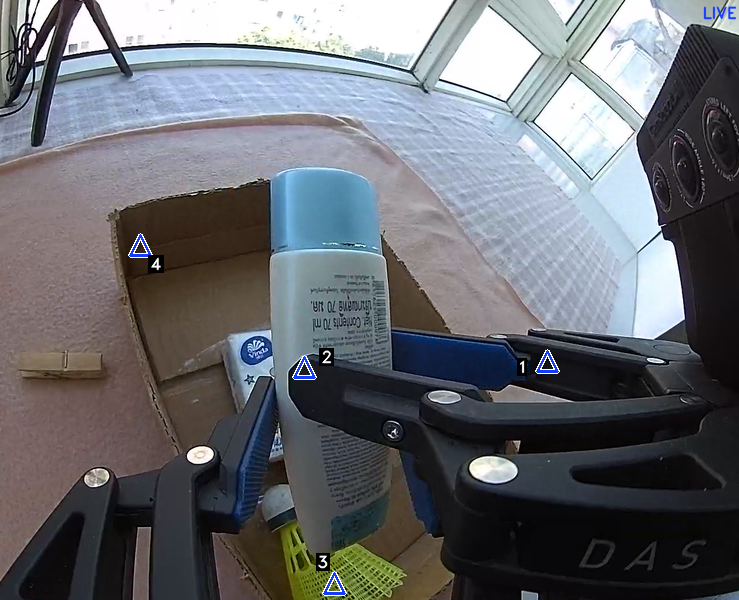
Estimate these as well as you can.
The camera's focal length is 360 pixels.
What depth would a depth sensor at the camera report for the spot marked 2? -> approximately 0.097 metres
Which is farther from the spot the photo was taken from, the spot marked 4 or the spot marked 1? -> the spot marked 4
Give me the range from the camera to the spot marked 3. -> approximately 0.123 metres
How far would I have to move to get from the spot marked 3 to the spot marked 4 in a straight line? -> approximately 0.219 metres
